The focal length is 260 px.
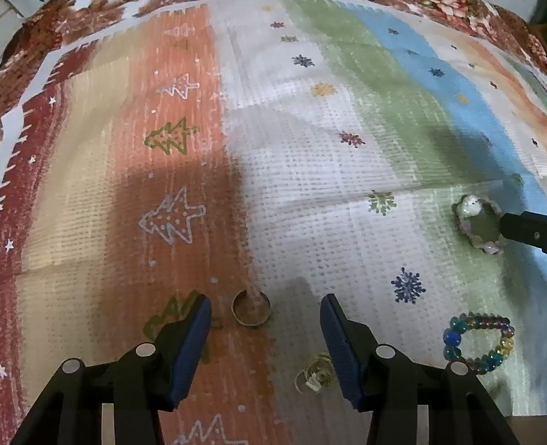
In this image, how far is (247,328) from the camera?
5.11 inches

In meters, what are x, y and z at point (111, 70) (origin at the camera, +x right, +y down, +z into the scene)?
(-0.183, -0.179, 0.224)

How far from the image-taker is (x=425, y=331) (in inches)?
5.15

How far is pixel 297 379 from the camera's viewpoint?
118 mm

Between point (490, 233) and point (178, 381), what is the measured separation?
233 millimetres

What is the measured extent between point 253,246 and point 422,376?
0.360 feet

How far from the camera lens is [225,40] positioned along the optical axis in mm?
252

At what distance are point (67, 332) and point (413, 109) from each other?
337 mm

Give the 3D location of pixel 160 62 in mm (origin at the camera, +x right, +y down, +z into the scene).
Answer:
(-120, -177, 230)

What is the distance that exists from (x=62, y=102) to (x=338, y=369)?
0.35m

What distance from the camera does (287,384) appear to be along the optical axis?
0.12 metres

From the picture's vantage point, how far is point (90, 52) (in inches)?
10.45

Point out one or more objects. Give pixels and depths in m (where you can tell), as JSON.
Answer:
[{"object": "striped cloth", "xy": [303, 167], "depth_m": 0.175}, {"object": "ring", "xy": [251, 309]}, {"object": "clear clip", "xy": [314, 375]}, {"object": "coloured bead bracelet", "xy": [479, 341]}]

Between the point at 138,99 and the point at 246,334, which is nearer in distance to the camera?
the point at 246,334

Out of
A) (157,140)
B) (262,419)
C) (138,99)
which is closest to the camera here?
(262,419)

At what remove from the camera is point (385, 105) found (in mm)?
214

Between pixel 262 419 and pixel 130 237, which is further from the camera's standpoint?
pixel 130 237

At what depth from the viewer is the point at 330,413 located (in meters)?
0.11
